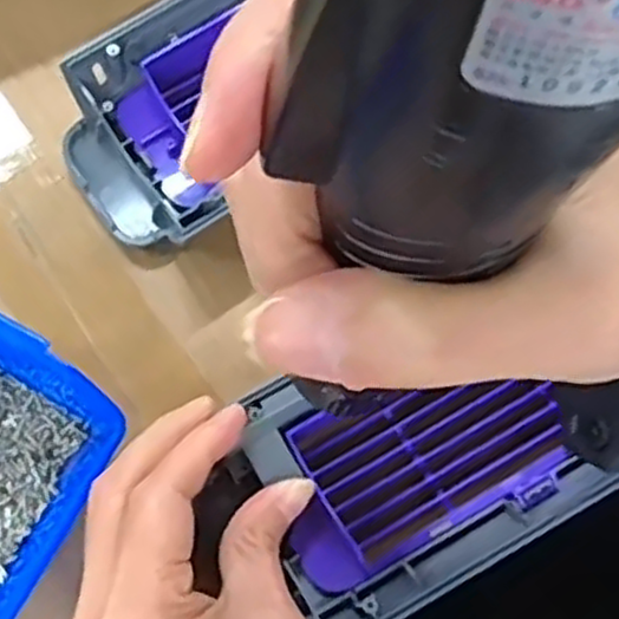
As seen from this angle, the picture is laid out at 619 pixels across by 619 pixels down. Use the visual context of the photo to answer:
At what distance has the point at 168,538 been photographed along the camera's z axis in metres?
0.236

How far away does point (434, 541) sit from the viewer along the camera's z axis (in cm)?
28.3

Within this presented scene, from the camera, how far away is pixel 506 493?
292 mm

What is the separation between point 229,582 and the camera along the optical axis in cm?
25.4

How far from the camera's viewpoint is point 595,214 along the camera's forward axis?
14.6cm

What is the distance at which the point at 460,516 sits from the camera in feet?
0.950

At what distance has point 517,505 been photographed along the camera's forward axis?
287mm

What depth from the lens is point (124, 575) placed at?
0.227m

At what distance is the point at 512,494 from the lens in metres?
0.291
